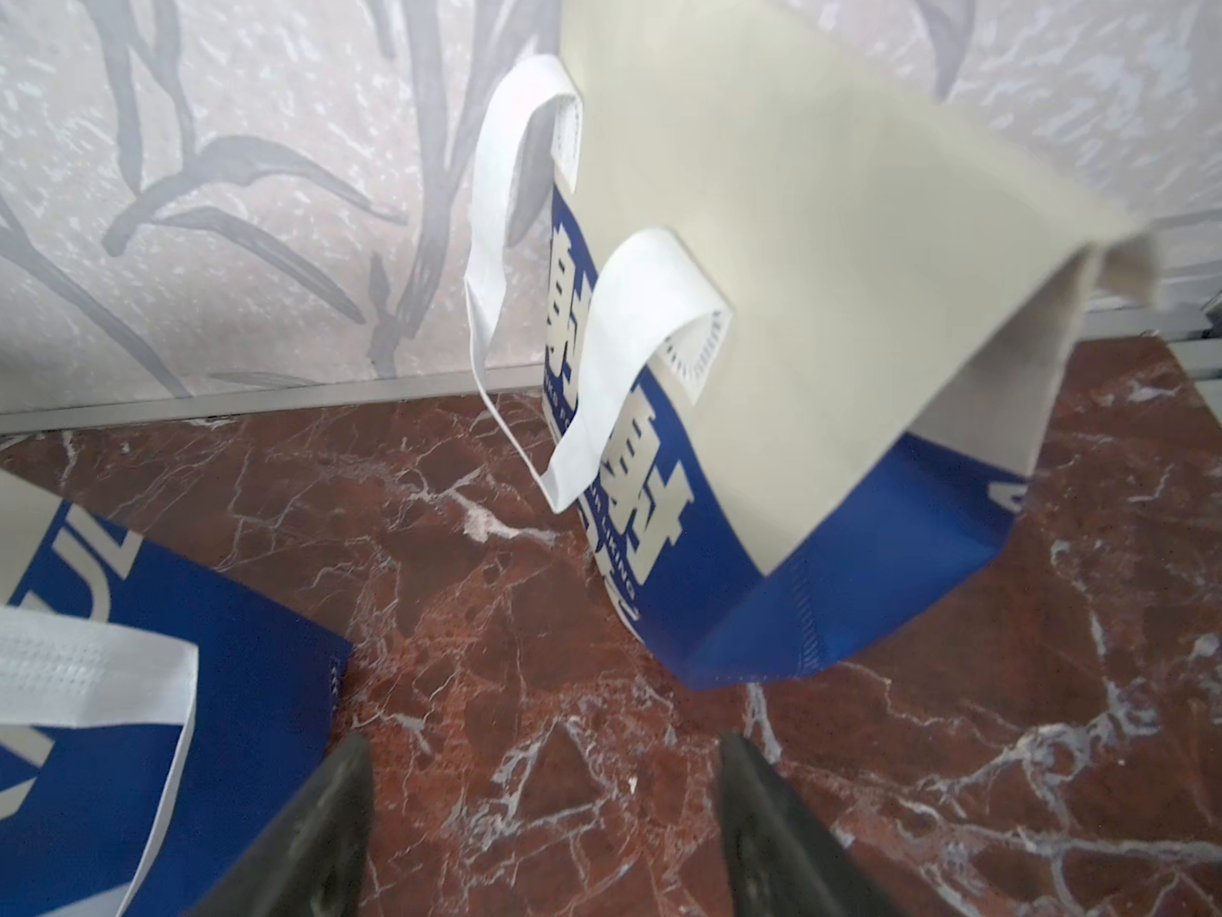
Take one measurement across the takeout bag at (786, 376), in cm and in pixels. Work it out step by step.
Real size ≈ 19.6 cm
Edge pixels: (472, 186), (1015, 515)
Size in pixels = √((1015 − 472)² + (515 − 186)²) = 635 px
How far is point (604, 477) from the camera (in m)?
0.21
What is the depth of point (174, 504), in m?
0.40
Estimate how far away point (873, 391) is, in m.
0.08
